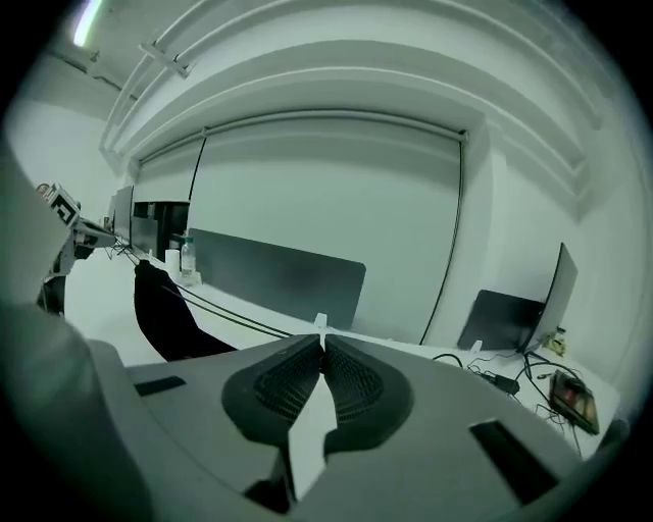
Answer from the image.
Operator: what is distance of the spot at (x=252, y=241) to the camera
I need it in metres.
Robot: 0.53 m
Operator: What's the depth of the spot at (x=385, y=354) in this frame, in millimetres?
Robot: 75 mm
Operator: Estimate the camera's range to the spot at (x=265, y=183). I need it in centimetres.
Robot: 78 cm
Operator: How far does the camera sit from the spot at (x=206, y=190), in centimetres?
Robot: 87 cm
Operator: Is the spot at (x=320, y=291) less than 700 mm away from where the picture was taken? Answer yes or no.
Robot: Yes
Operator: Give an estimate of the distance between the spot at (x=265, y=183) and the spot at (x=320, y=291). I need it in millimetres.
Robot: 680 mm
